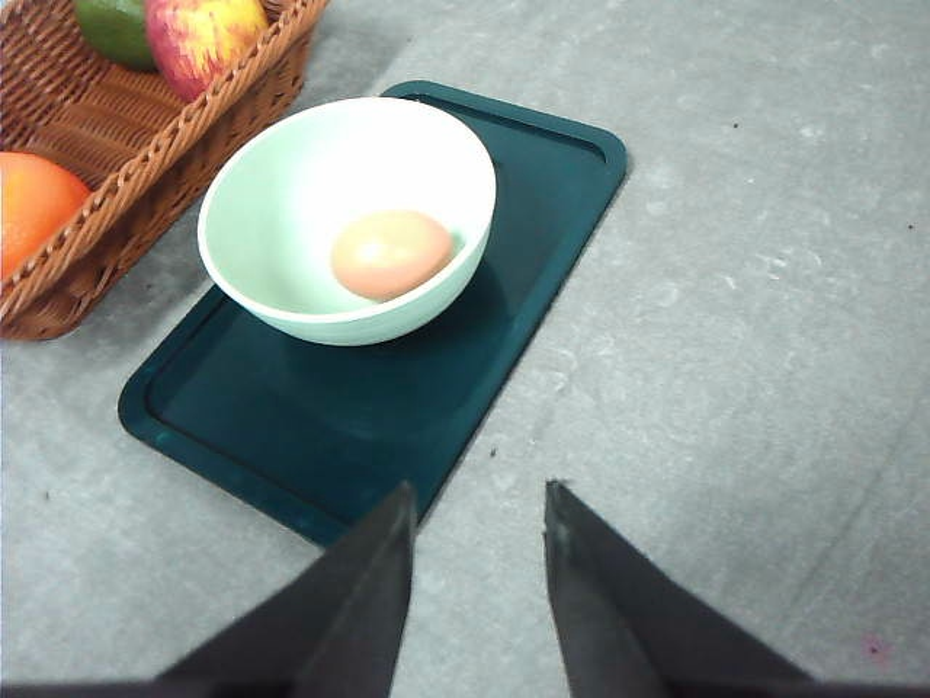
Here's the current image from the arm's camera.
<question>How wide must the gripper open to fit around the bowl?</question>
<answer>130mm</answer>
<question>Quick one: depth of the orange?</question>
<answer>315mm</answer>
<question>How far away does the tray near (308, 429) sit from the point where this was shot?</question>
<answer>303mm</answer>
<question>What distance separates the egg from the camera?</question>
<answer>299mm</answer>
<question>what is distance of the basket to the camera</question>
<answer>327mm</answer>
